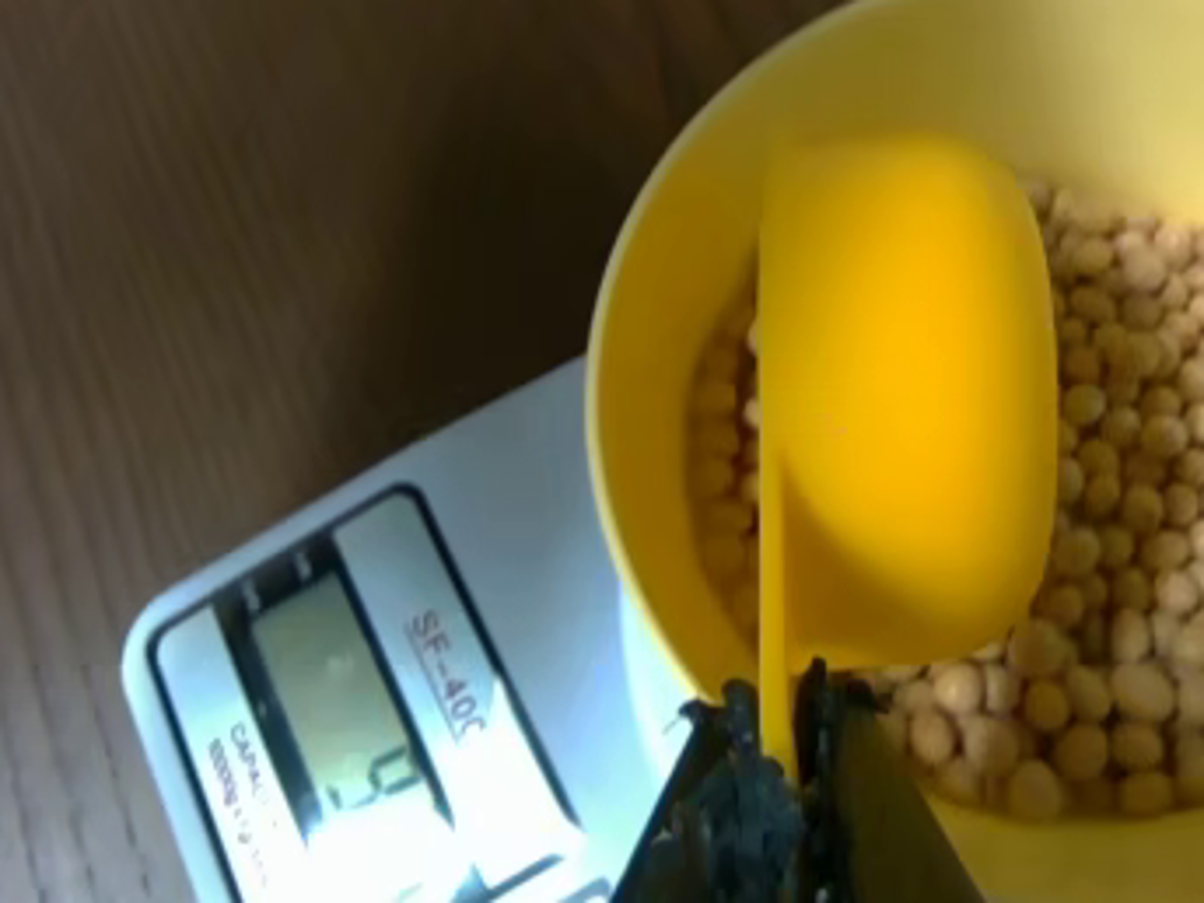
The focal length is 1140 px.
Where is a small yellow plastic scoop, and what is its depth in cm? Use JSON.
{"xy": [908, 344], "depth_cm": 11.6}
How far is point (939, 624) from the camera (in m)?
0.116
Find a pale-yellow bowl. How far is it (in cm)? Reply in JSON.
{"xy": [1149, 78], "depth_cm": 16.1}
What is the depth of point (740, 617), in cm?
14.5
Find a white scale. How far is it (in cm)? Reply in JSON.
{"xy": [407, 694], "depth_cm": 18.6}
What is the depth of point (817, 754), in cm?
8.5
